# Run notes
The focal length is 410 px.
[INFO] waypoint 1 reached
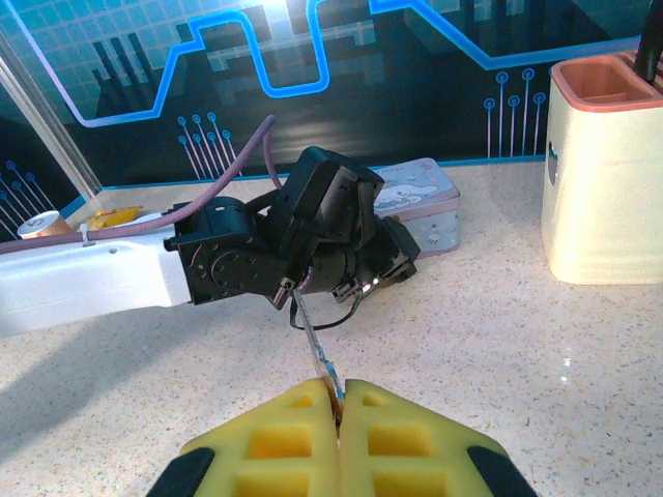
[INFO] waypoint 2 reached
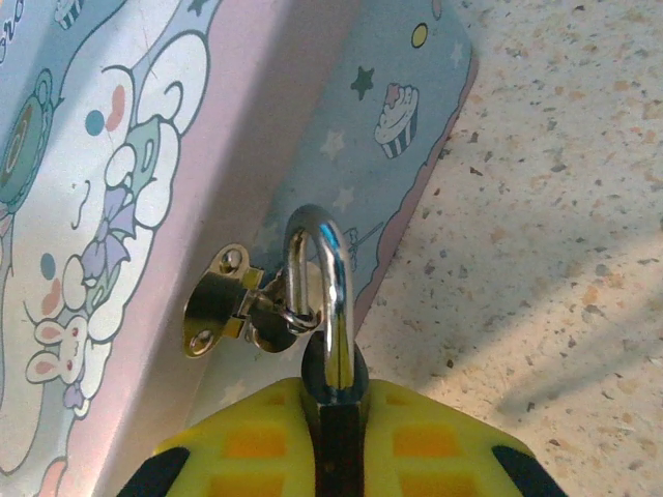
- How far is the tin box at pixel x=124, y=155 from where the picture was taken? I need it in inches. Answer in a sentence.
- The z-distance from the camera to the tin box at pixel x=124, y=155 is 3.0 inches.
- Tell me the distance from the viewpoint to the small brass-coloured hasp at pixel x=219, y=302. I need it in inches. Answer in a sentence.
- The camera sees the small brass-coloured hasp at pixel x=219, y=302 at a depth of 2.9 inches.
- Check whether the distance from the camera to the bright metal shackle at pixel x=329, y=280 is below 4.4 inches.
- Yes.
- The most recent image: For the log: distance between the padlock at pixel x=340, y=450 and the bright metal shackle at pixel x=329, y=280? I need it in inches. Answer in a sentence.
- In the real scene, the padlock at pixel x=340, y=450 and the bright metal shackle at pixel x=329, y=280 are separated by 1.2 inches, point to point.
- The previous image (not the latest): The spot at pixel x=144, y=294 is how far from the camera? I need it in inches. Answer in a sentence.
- Looking through the camera, the spot at pixel x=144, y=294 is about 11.5 inches away.
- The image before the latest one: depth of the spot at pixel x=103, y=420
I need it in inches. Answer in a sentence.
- The spot at pixel x=103, y=420 appears at a camera distance of 17.3 inches.
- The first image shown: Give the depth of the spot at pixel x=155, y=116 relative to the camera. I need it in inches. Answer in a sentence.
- Relative to the camera, the spot at pixel x=155, y=116 sits at a depth of 33.2 inches.
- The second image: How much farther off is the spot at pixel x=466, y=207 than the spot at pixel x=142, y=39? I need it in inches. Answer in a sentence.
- How much farther the spot at pixel x=466, y=207 is than the spot at pixel x=142, y=39 from the camera: 1.5 inches.
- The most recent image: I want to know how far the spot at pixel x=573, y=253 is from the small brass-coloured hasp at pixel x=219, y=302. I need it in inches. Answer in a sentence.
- The distance from the spot at pixel x=573, y=253 to the small brass-coloured hasp at pixel x=219, y=302 is 3.3 inches.
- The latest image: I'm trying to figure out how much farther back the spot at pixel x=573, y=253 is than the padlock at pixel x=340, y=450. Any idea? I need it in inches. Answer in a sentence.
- Along the optical axis, the spot at pixel x=573, y=253 is offset behind the padlock at pixel x=340, y=450 by 1.1 inches.
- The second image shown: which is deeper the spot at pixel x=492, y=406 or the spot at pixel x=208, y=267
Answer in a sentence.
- Out of the spot at pixel x=492, y=406 and the spot at pixel x=208, y=267, the one further from the camera is the spot at pixel x=492, y=406.
